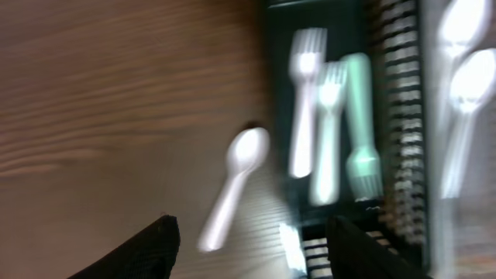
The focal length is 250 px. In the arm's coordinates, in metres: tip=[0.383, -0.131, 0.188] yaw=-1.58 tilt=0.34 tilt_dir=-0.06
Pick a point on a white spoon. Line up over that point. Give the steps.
White spoon: at (249, 148)
Going straight down, the gripper lands at: (245, 149)
Offset right in the image: about 0.004 m
Offset up in the image: about 0.001 m
Image right, in the arm's axes = (cos(yaw), sin(yaw)) = (cos(-1.58), sin(-1.58)) = (-0.009, -1.000)
Image up, in the arm's axes = (-sin(yaw), cos(yaw)) = (1.000, -0.009)
Move = offset right * image right + offset up * image up = 0.004 * (-0.009, -1.000) + 0.001 * (1.000, -0.009) = (0.001, -0.004) m
Goal = tip + move = (0.383, -0.131) + (0.001, -0.004) = (0.384, -0.135) m
Distance to move = sqrt(0.001^2 + (-0.004)^2) = 0.004 m
Lined up already (within 0.02 m)? 0.004 < 0.02, so yes
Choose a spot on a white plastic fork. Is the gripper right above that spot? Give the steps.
White plastic fork: at (307, 57)
Going straight down, the gripper lands at: (245, 149)
Offset right in the image: about 0.066 m
Offset up in the image: about 0.102 m
Image right, in the arm's axes = (cos(yaw), sin(yaw)) = (cos(-1.58), sin(-1.58)) = (-0.009, -1.000)
Image up, in the arm's axes = (-sin(yaw), cos(yaw)) = (1.000, -0.009)
Move = offset right * image right + offset up * image up = 0.066 * (-0.009, -1.000) + 0.102 * (1.000, -0.009) = (0.101, -0.067) m
Goal = tip + move = (0.383, -0.131) + (0.101, -0.067) = (0.484, -0.198) m
Distance to move = sqrt(0.101^2 + (-0.067)^2) = 0.121 m
Lined up (within 0.02 m)? 0.121 >= 0.02, so no
